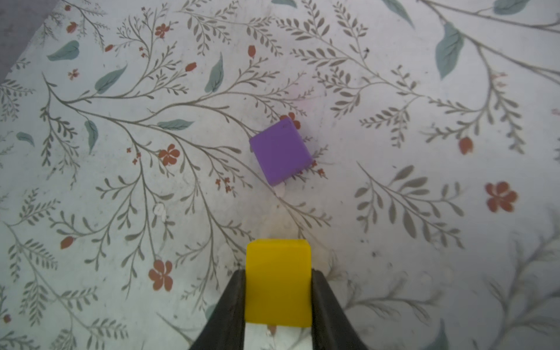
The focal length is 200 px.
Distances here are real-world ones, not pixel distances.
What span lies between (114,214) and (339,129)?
168mm

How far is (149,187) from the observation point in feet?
0.462

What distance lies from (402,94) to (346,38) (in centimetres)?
5.6

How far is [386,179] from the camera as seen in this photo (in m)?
0.121

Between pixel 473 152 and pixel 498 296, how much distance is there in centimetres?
7.3

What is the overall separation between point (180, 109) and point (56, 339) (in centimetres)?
16.6

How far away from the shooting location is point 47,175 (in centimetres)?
15.4

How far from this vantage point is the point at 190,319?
0.122m

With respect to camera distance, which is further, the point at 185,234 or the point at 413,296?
the point at 185,234

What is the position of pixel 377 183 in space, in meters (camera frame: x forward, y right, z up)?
(0.121, 0.060, -0.005)

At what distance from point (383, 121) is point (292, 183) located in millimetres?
70

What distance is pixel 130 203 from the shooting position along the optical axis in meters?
0.141

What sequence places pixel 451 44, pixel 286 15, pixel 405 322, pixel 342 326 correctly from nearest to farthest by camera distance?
pixel 342 326 < pixel 405 322 < pixel 451 44 < pixel 286 15

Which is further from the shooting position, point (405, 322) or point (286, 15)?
point (286, 15)

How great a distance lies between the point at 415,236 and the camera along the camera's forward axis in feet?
0.373

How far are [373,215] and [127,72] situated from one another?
21.6cm

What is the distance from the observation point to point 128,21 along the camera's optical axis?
0.565 ft

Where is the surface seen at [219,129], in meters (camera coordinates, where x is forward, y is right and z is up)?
(0.142, -0.044, 0.031)

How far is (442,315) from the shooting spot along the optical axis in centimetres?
10.6

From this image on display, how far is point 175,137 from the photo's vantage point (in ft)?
0.476

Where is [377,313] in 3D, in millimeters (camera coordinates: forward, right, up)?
(110, 53, -71)

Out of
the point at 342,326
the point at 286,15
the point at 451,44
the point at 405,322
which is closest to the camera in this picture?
the point at 342,326

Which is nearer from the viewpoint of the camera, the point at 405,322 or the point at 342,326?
the point at 342,326
